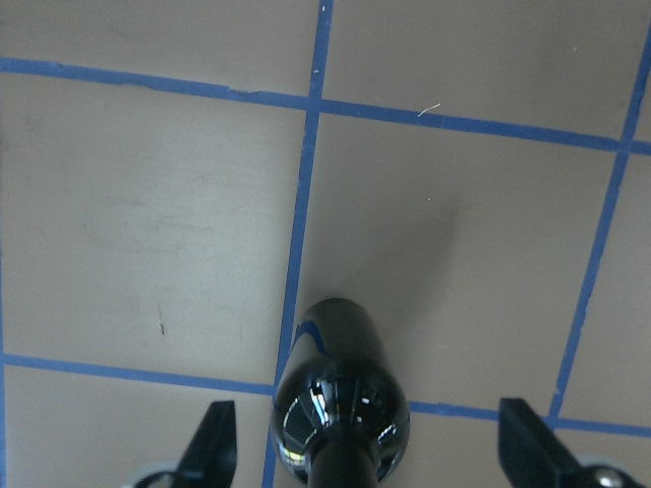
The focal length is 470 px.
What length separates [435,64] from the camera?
0.347 meters

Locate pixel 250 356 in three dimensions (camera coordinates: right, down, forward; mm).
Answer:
(-67, 96, 397)

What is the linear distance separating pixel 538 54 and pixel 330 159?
17.1cm

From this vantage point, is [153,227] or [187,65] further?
[153,227]

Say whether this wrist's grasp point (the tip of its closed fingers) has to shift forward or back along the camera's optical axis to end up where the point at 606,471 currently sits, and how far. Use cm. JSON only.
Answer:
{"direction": "back", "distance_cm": 5.6}

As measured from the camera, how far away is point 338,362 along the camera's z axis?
259 millimetres

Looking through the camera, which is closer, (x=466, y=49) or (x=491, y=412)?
(x=466, y=49)

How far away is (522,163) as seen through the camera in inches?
14.30

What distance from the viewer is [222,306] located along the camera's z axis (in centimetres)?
38.7

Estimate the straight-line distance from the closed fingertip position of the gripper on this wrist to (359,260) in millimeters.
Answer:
224

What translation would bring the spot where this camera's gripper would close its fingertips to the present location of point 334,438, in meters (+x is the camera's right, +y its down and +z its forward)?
(-0.010, 0.034, 0.062)

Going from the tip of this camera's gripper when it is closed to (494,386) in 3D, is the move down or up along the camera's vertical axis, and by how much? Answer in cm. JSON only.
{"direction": "down", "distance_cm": 6.5}

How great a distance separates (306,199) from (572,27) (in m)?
0.232

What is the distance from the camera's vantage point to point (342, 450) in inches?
8.49

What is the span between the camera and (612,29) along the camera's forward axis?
34.2 cm

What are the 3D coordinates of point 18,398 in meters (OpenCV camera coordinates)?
(-0.269, 0.134, 0.405)

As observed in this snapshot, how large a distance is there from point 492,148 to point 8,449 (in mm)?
487

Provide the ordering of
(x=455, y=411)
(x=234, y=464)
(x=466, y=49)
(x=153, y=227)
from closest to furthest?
(x=234, y=464) < (x=466, y=49) < (x=153, y=227) < (x=455, y=411)

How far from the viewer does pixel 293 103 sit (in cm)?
35.3

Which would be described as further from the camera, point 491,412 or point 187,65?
point 491,412

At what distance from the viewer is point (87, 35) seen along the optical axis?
34.2 cm

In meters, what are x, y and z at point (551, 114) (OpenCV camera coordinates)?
(0.168, -0.097, 0.355)

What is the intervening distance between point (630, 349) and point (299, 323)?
0.920 feet

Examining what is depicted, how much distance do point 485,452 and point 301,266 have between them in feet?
0.772

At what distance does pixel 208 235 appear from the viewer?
1.229 ft

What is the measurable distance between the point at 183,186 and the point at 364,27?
18.0 centimetres

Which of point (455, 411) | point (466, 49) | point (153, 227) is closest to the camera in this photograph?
point (466, 49)
